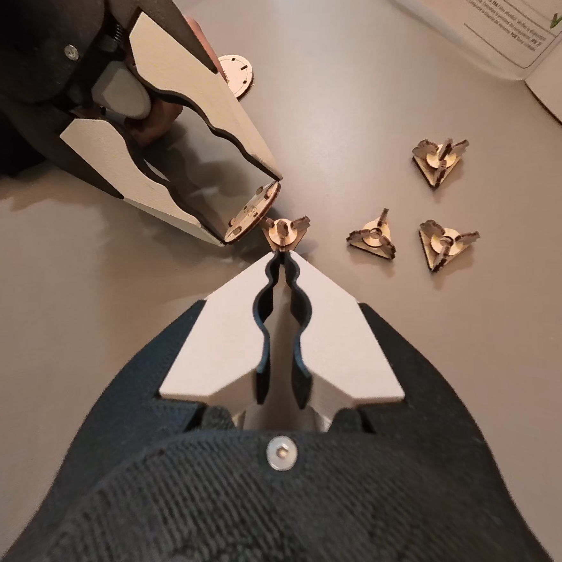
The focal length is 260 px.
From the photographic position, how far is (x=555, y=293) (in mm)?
146

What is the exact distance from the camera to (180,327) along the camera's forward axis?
0.084 m

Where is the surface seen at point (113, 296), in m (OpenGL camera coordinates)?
(-0.133, -0.013, -0.206)

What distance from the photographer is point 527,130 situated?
16.7cm

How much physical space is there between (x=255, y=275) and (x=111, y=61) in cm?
14.6

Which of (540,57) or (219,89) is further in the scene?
(540,57)

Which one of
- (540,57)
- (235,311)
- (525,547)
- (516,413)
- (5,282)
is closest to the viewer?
(525,547)

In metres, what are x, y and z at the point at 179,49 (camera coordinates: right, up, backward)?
(-0.052, 0.117, -0.128)

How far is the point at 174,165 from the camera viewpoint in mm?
221

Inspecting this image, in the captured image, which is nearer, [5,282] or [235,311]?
[235,311]

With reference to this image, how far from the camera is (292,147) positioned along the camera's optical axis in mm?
201

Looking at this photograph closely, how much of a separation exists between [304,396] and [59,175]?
1.017 ft

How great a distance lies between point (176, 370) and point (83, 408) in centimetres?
18.0

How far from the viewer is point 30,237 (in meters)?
0.237

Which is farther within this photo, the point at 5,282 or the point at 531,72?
the point at 5,282

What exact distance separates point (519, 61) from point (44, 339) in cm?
40.4

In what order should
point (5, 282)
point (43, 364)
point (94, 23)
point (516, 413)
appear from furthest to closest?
point (5, 282) → point (43, 364) → point (516, 413) → point (94, 23)

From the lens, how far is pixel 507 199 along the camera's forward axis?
0.161 metres

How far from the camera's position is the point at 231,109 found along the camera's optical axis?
5.53 inches

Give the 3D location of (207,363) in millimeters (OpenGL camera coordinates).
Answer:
(-21, -23, -72)

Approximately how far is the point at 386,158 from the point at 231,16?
0.714 ft

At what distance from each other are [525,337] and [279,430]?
152 millimetres

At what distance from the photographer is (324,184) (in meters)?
0.189
